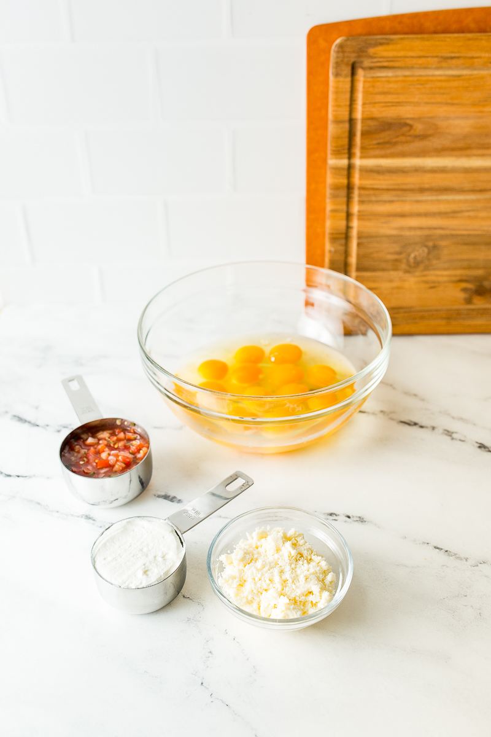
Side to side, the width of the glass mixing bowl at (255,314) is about twenty-seven centimetres.
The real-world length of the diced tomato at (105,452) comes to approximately eight centimetres.
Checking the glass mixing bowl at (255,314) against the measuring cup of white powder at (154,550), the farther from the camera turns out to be the glass mixing bowl.
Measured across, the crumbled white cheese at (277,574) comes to nine centimetres.
